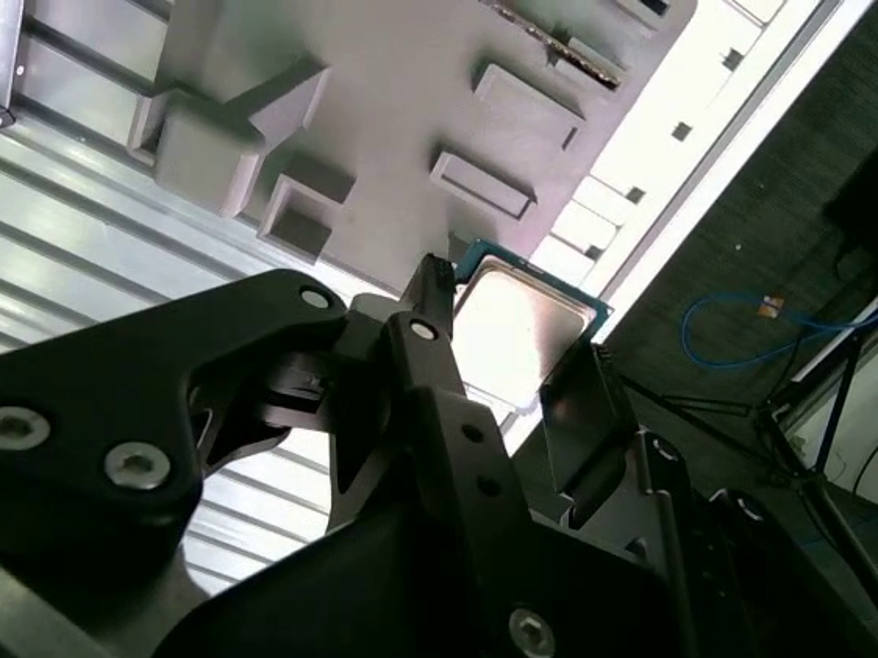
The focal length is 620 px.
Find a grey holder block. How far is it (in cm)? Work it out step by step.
Location: (544, 118)
Edges: (481, 78), (572, 135)
Size in pixels = √((572 - 481)² + (135 - 78)²) = 107 px
Real size ≈ 5.4 cm
Distance = focal length · real size / size in pixels = 620 · 5.4 / 107 = 31.3 cm
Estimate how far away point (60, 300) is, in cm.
38.8
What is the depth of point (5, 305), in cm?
39.1
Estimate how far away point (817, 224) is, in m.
1.225
